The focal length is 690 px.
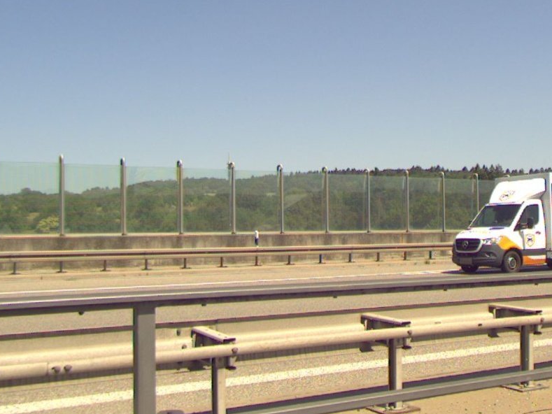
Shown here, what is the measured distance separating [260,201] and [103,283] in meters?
44.7

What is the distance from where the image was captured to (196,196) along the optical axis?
2307 inches

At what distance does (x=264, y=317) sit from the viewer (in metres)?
10.4

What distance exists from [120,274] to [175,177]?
16.9 ft

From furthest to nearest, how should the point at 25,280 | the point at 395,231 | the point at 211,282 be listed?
1. the point at 395,231
2. the point at 25,280
3. the point at 211,282

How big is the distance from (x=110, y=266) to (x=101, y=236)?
1396mm

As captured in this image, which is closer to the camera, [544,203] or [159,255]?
[544,203]

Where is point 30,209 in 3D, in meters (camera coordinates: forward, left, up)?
(22.32, 7.76, -0.07)

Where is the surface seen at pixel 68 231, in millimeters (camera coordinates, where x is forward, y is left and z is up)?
(22675, 6688, -748)

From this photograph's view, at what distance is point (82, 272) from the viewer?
21086 millimetres

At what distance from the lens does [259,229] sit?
84.3ft

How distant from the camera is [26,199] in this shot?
22.2m

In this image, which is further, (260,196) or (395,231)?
(260,196)

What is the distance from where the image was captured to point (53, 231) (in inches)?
886

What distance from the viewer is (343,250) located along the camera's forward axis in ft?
89.9

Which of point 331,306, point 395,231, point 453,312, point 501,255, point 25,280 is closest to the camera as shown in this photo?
point 453,312

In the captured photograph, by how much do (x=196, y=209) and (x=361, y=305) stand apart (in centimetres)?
4778

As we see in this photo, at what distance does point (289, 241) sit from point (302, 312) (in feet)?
46.4

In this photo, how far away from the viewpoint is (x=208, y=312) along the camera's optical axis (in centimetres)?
1108

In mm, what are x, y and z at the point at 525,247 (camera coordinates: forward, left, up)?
(20754, -7651, -1211)

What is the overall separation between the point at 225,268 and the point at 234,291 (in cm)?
746

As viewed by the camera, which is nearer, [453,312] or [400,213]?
[453,312]

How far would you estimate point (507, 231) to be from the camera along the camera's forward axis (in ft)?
69.3
